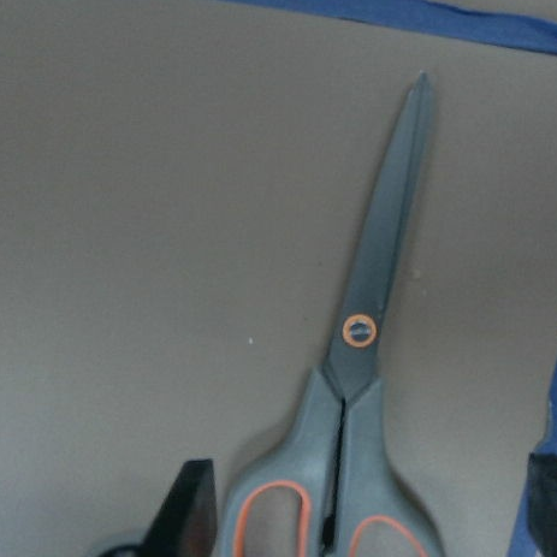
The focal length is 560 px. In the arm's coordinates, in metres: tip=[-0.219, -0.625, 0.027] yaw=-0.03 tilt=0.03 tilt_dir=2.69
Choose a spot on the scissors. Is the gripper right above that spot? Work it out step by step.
Scissors: pixel (330, 460)
Going straight down, the gripper lands at: (365, 442)
Error right in the picture ≈ -0.012 m
Error up in the picture ≈ -0.007 m
Picture right, in the arm's axes = (cos(yaw), sin(yaw)) = (cos(-0.03), sin(-0.03)) = (1.000, -0.030)
Picture up, in the arm's axes = (-sin(yaw), cos(yaw)) = (0.030, 1.000)
Move = error right × picture right + error up × picture up = -0.012 × (1.000, -0.030) + (-0.007) × (0.030, 1.000) = (-0.012, -0.007) m
Goal = tip + move = (-0.219, -0.625) + (-0.012, -0.007) = (-0.231, -0.632) m
Length of the move = √((-0.012)² + (-0.007)²) = 0.014 m
Lined up (within 0.02 m)? 0.014 < 0.02, so yes
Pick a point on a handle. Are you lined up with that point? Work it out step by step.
Handle: pixel (301, 466)
Going straight down, the gripper lands at: (365, 442)
Error right in the picture ≈ -0.022 m
Error up in the picture ≈ -0.009 m
Picture right, in the arm's axes = (cos(yaw), sin(yaw)) = (cos(-0.03), sin(-0.03)) = (1.000, -0.030)
Picture up, in the arm's axes = (-sin(yaw), cos(yaw)) = (0.030, 1.000)
Move = error right × picture right + error up × picture up = -0.022 × (1.000, -0.030) + (-0.009) × (0.030, 1.000) = (-0.022, -0.008) m
Goal = tip + move = (-0.219, -0.625) + (-0.022, -0.008) = (-0.241, -0.633) m
Length of the move = √((-0.022)² + (-0.008)²) = 0.023 m
Lined up (within 0.02 m)? 0.023 ≥ 0.02, so no
